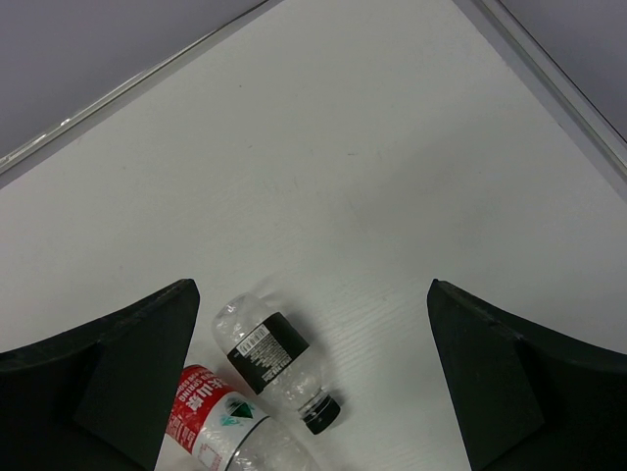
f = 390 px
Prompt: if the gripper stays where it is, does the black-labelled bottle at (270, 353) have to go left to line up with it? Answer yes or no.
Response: no

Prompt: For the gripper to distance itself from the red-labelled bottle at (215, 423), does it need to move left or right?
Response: right

